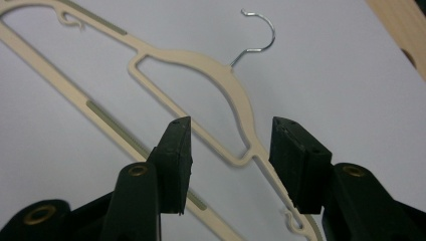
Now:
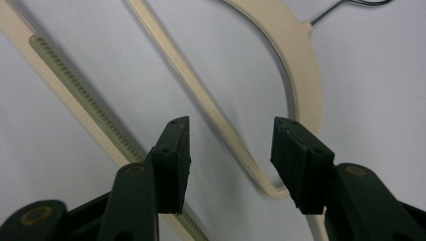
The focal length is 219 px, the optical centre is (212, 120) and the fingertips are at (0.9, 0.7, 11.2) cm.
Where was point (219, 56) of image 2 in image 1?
[186, 93]
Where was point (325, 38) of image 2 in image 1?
[240, 71]
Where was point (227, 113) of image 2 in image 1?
[202, 125]
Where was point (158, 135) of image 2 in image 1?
[158, 135]
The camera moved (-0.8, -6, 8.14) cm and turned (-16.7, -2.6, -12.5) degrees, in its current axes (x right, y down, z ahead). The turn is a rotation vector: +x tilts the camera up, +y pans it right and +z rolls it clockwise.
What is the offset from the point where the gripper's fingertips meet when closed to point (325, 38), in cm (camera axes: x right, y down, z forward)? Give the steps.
Match in image 1: (240, 71)
Lens distortion: small
Without the rotation = (240, 71) rotated by (16.7, 2.6, 12.5) degrees = (273, 7)
Disparity in x = 273 - 325 = -52 px
Pixels from centre = 273 - 212 = 61 px
Depth = (focal length * move right - pixels from centre * move ahead) / disparity = (219 * (-0.8) - 61 * 8.14) / (-52) = (-175.2 - 496.54) / (-52) = -671.74 / (-52) = 12.9 cm
Right of the camera = (x - centre x) * depth / focal length = (325 - 212) * 12.9 / 219 = 6.7 cm
Down from the camera = (y - centre y) * depth / focal length = (38 - 120) * 12.9 / 219 = -4.8 cm
From the fingertips = (right, down, depth) - fingertips = (6.7, -4.8, 12.9) - (0.9, 0.7, 11.2) = (5.8, -5.5, 1.7) cm
If I closed now, would that point be between the fingertips? no
